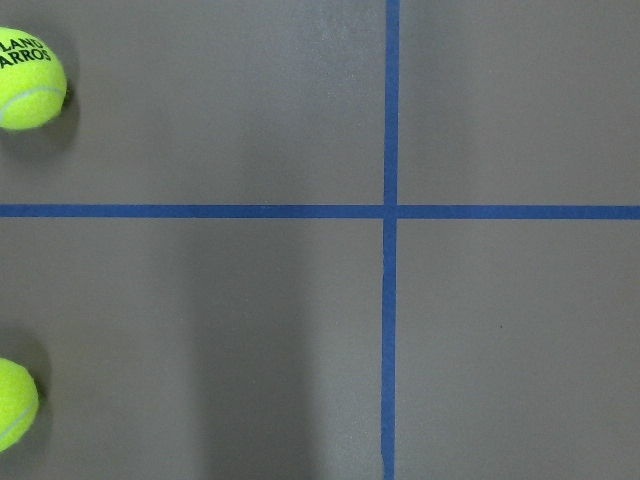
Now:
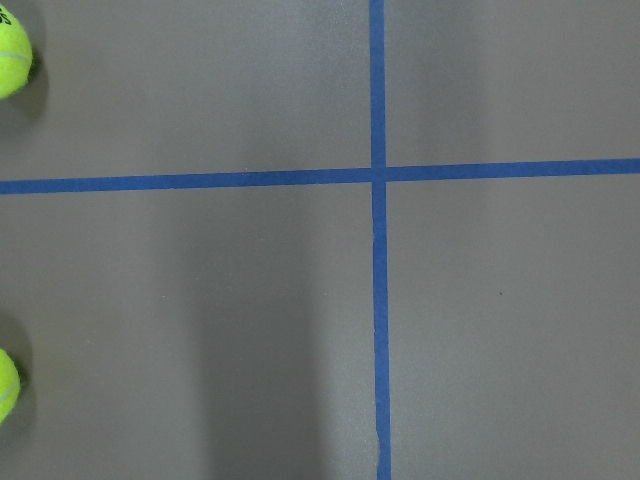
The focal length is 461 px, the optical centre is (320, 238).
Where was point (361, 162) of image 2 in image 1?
[374, 199]
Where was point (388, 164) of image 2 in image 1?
[399, 202]
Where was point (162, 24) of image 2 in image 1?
[191, 64]
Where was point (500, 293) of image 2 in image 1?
[500, 326]
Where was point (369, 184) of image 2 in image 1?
[381, 220]
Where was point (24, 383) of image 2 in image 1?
[42, 400]
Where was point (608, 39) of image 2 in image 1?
[603, 96]
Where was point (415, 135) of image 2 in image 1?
[425, 176]
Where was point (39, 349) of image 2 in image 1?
[58, 367]
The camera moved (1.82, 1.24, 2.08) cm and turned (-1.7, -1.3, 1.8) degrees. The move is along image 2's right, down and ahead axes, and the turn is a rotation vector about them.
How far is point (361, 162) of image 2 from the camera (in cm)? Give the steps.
Same point in image 1: (374, 199)
Lens distortion: small
With the camera's turn undone = (374, 199) rotated by (1.7, 1.3, -1.8) degrees = (383, 183)
Disparity in x = 383 - 361 = 22 px
Pixels from centre = 383 - 320 = 63 px
Depth = (focal length · move right - pixels from centre · move ahead) / disparity = (461 · 1.82 - 63 · 2.08) / 22 = (839.02 - 131.04) / 22 = 707.98 / 22 = 32.2 cm
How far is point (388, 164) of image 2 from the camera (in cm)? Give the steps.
Same point in image 1: (399, 202)
Lens distortion: small
With the camera's turn undone = (399, 202) rotated by (1.7, 1.3, -1.8) degrees = (409, 185)
Disparity in x = 409 - 388 = 21 px
Pixels from centre = 409 - 320 = 89 px
Depth = (focal length · move right - pixels from centre · move ahead) / disparity = (461 · 1.82 - 89 · 2.08) / 21 = (839.02 - 185.12) / 21 = 653.9 / 21 = 31.1 cm
